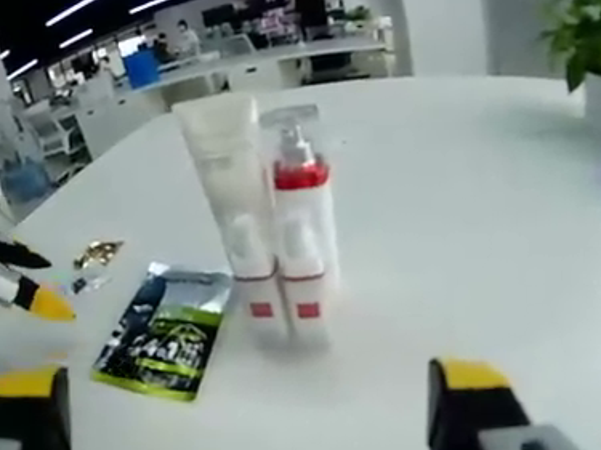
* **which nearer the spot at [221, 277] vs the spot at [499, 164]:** The spot at [221, 277]
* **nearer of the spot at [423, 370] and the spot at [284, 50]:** The spot at [423, 370]
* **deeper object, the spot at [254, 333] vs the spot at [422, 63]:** The spot at [422, 63]
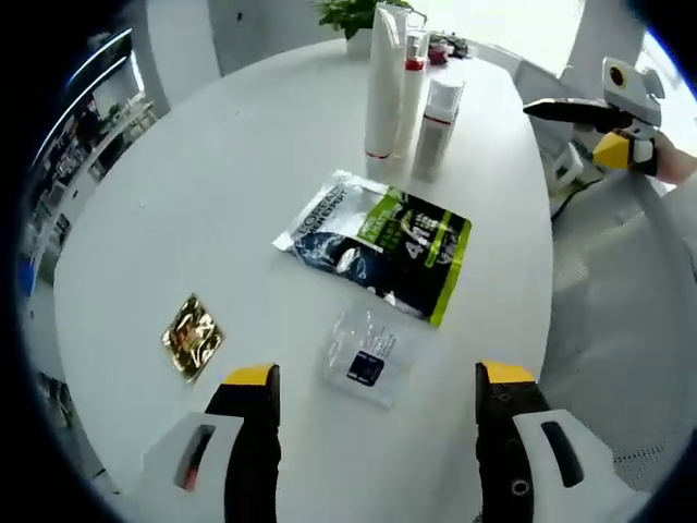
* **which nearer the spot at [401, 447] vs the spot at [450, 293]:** The spot at [401, 447]
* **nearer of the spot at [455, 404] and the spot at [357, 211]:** The spot at [455, 404]
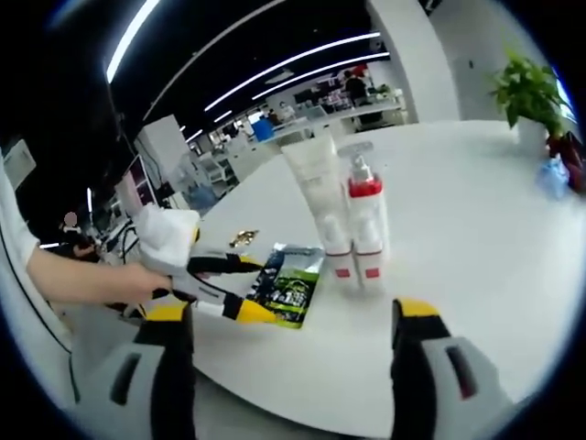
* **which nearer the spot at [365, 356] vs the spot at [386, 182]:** The spot at [365, 356]
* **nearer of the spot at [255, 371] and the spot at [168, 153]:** The spot at [255, 371]
